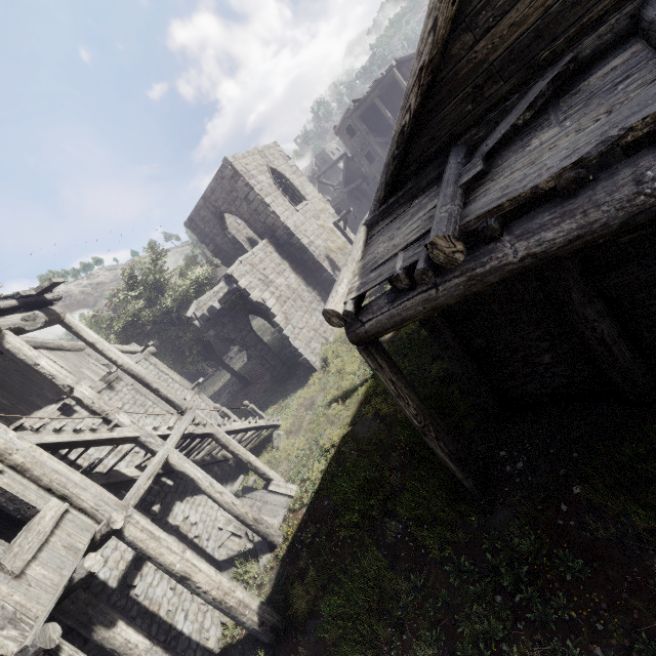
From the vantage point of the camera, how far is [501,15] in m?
3.87

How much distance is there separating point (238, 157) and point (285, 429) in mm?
15282

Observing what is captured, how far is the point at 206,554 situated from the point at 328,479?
4470 millimetres

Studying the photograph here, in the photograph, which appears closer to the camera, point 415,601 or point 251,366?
point 415,601

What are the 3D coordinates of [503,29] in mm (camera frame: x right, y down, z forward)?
(2115, -3596, 3947)

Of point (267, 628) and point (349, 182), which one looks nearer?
point (267, 628)

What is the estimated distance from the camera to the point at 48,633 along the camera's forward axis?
4.51 meters

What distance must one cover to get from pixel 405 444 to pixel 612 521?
4.82m

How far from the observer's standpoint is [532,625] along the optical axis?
15.0ft

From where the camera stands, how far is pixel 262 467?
39.0 ft

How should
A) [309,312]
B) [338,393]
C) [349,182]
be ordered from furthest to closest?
1. [349,182]
2. [309,312]
3. [338,393]

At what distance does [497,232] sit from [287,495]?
10874 millimetres

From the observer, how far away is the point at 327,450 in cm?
1173

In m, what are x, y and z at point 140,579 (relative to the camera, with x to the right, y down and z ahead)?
(-4.70, 6.32, 8.24)

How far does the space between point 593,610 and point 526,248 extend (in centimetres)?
481

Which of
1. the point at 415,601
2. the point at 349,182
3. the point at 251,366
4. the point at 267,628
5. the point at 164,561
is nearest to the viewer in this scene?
the point at 415,601

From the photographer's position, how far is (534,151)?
11.6ft

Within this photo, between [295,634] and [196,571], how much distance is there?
2582 millimetres

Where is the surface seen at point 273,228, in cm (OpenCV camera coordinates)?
(-327, -597, 1958)

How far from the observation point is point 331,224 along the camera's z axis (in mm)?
22703

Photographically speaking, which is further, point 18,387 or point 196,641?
point 18,387

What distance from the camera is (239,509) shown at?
30.8ft

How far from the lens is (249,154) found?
64.6 ft
